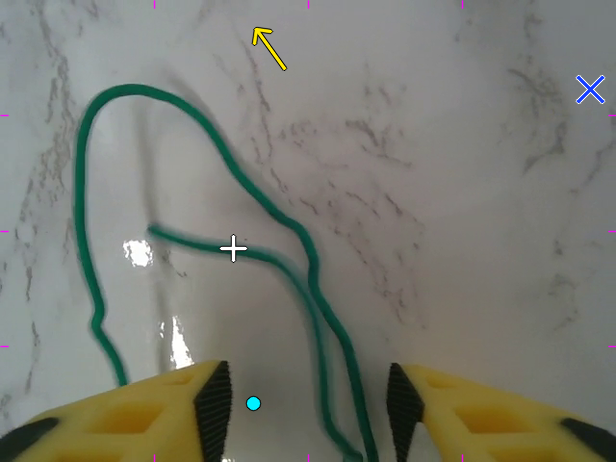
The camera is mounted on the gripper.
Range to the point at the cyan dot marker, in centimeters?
9.9cm.
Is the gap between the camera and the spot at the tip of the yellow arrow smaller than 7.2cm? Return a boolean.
False
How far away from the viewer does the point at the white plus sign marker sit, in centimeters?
10.0cm.
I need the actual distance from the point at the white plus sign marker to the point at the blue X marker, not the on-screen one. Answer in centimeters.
9.6cm.
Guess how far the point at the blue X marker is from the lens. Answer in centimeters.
9.0cm.
